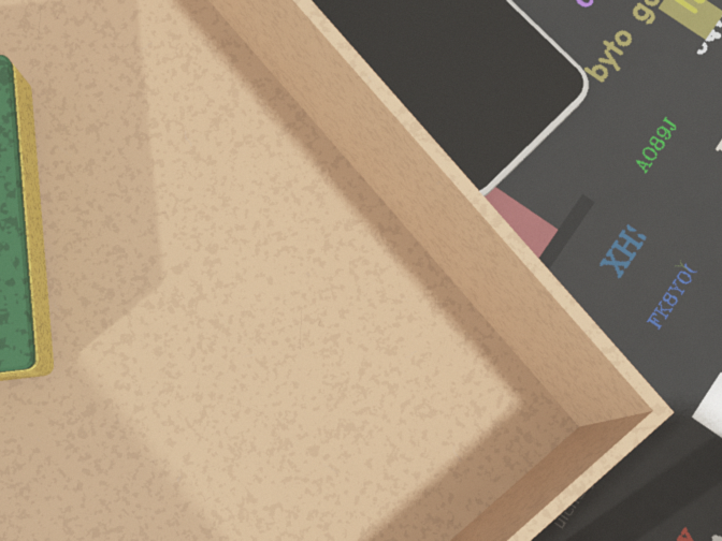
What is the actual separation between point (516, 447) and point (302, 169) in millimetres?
134

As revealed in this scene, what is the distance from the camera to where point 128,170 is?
491 mm

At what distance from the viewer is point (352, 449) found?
47.4 cm

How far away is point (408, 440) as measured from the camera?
1.559 ft

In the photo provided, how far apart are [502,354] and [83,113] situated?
0.610 feet

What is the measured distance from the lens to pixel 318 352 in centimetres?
48.0

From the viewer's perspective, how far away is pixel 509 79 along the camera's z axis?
493mm

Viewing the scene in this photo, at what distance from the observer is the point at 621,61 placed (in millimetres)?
503

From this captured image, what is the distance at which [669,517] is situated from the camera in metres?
0.475

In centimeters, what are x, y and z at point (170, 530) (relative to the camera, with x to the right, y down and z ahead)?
(-7.0, 9.6, 46.9)

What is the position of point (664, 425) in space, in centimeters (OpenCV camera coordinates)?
(11.5, 5.9, 48.0)

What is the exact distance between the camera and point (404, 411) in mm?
477

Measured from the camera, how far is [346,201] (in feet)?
1.606

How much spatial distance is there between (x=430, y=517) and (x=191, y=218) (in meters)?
0.144

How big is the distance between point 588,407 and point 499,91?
13.1cm

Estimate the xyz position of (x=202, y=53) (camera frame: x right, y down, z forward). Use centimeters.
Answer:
(-6.2, -8.5, 49.8)
